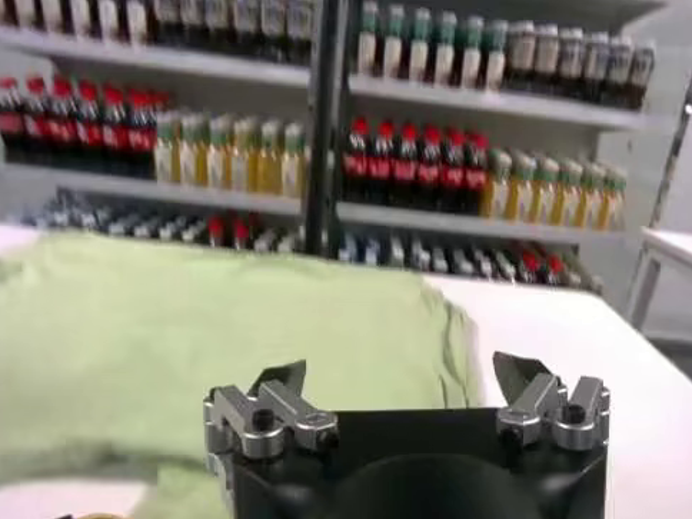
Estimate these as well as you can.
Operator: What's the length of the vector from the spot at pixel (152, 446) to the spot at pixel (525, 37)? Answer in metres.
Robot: Roughly 1.118 m.
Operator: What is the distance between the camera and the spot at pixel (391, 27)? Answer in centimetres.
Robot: Roughly 102.2 cm.
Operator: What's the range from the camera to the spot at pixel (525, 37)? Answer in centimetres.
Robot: Roughly 105.3 cm.
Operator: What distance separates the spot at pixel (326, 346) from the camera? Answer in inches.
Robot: Roughly 15.1 in.
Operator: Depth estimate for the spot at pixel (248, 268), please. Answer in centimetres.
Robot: Roughly 48.2 cm.
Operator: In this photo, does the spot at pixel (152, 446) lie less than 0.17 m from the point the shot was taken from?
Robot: No.
